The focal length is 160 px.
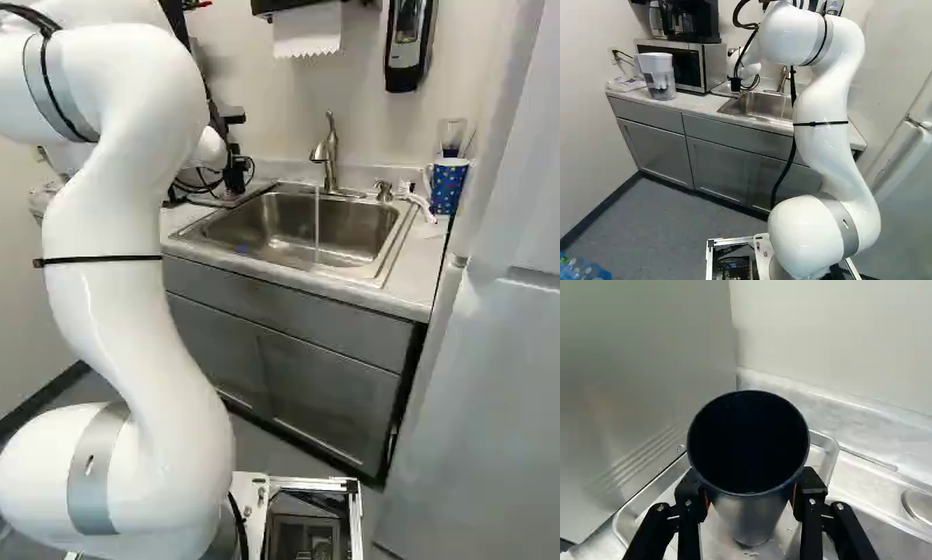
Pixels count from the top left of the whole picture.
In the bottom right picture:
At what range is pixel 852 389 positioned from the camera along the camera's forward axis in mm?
304

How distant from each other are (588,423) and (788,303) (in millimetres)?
333

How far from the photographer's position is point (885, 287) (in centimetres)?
21.5

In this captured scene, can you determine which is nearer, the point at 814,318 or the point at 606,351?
the point at 606,351

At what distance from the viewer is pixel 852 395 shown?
306 mm

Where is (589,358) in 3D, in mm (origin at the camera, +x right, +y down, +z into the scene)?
(-141, -55, 149)

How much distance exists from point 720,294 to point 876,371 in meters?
0.275

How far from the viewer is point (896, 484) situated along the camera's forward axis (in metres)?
0.265

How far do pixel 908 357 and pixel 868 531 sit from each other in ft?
0.857

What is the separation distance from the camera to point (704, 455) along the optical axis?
0.440 ft

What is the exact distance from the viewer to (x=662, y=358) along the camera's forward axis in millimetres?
210

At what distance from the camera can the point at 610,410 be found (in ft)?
0.580

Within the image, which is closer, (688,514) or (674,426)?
(688,514)

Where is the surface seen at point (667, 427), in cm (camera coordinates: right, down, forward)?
(-11.9, 1.2, 24.9)

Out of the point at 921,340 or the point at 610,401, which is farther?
the point at 921,340

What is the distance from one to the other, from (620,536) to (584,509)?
54 mm

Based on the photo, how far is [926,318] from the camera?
207 millimetres
